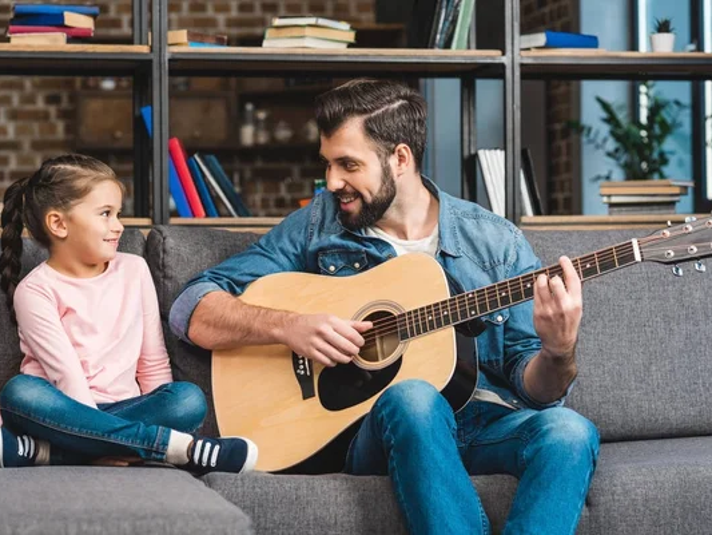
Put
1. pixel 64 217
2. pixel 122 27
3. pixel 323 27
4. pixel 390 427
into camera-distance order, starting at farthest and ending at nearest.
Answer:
pixel 122 27, pixel 323 27, pixel 64 217, pixel 390 427

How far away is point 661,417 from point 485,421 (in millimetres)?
503

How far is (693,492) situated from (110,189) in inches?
49.8

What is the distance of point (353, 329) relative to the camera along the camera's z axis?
2.32m

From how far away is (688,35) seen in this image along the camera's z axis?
212 inches

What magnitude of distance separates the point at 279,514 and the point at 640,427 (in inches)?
37.8

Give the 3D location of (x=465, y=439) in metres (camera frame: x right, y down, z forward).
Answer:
(0.21, 0.33, 2.37)

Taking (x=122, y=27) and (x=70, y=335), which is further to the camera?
(x=122, y=27)

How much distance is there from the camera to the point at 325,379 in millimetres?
2357

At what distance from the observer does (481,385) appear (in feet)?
8.01

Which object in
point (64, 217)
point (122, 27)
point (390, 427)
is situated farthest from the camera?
point (122, 27)

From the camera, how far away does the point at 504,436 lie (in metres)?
2.26

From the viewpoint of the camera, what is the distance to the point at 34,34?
312cm

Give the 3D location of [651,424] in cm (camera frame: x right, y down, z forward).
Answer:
(64, 34, 267)

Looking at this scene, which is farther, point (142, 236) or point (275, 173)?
point (275, 173)

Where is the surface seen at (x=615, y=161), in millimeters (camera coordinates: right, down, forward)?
(1182, -484, 5662)

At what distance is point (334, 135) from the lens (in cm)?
257

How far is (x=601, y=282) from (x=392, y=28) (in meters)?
3.89

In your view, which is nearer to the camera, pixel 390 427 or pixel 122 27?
pixel 390 427

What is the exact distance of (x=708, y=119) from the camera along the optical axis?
17.6 ft

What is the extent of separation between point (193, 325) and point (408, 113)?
2.08 ft

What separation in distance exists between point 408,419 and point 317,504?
0.69 feet

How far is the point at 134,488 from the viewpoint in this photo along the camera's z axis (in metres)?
1.91
